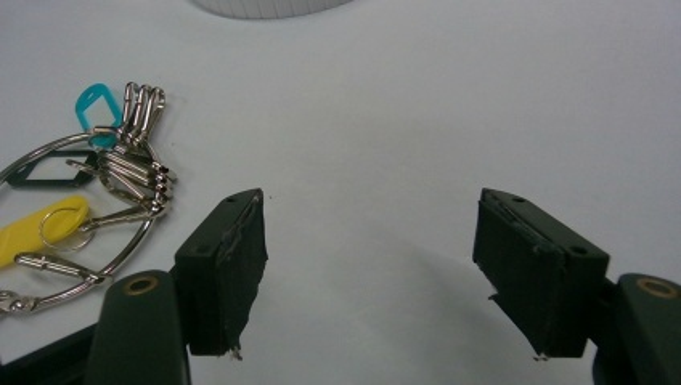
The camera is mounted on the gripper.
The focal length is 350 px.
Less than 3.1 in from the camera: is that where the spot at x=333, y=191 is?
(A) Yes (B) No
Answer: (B)
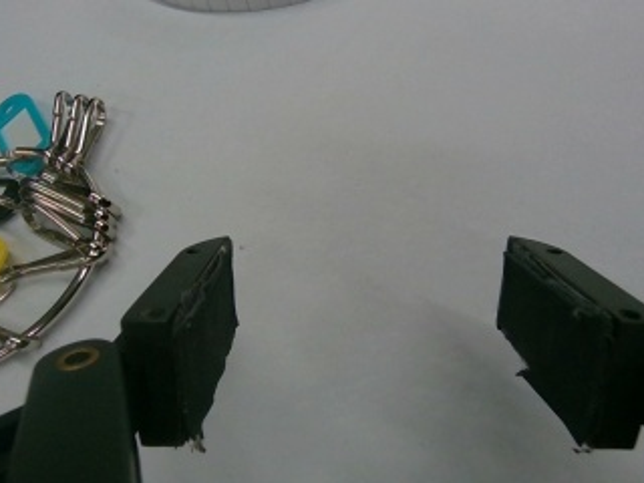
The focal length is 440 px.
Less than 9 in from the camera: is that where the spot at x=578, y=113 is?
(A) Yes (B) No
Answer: (A)
